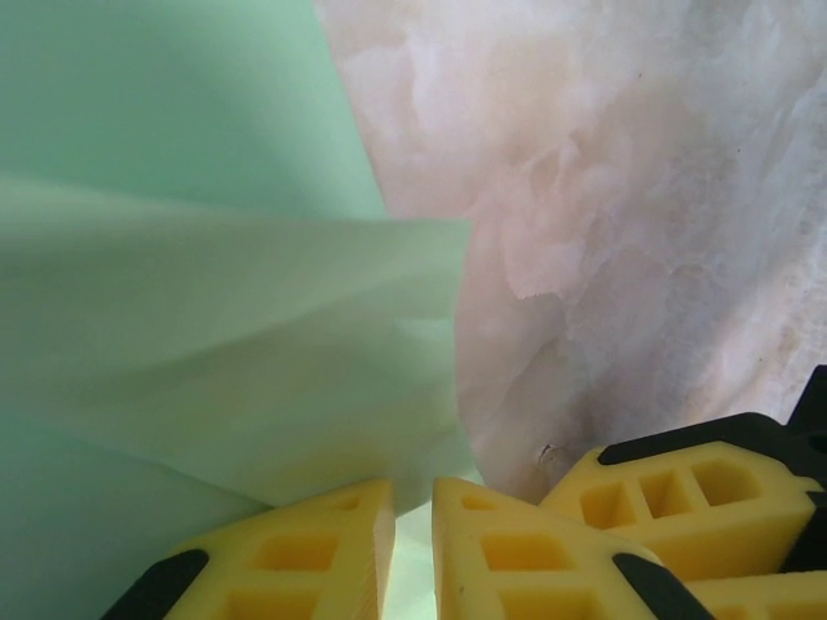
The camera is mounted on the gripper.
[request] Gripper needs to face the mint-green paper sheet at x=228, y=336. What's the shift across and up/down in millimeters? Leave out the unit. Use signs: + is right and up.
[reply] -25, 39
